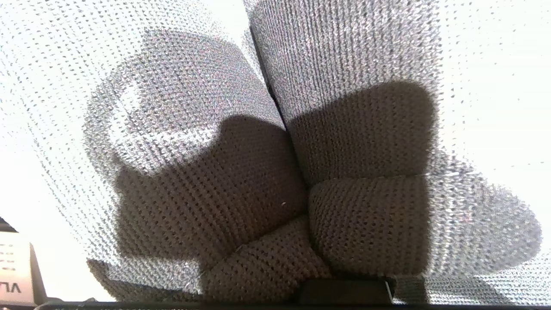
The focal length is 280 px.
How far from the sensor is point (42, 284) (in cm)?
32.2

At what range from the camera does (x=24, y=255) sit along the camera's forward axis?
307 mm
